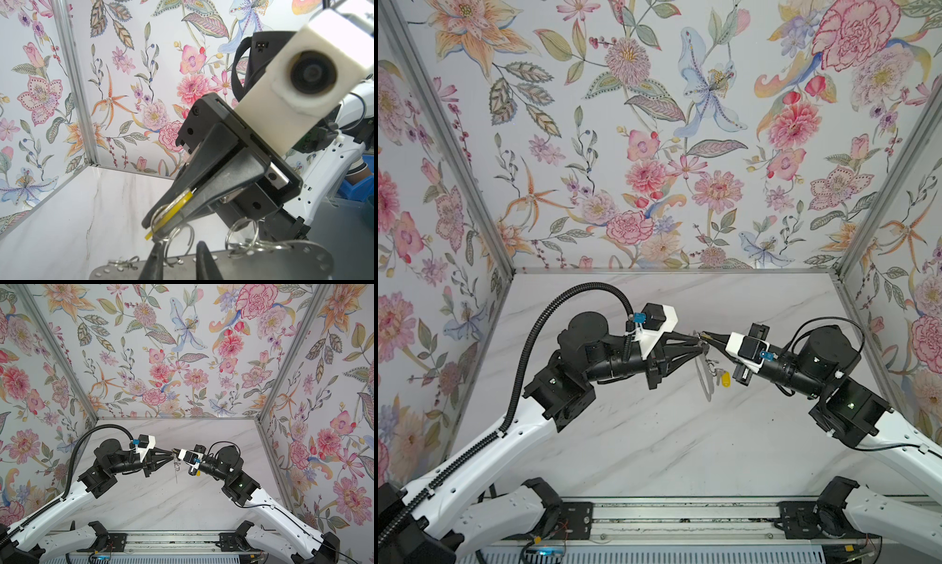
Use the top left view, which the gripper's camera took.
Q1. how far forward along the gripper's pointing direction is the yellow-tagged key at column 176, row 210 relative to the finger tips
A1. 1 cm forward.

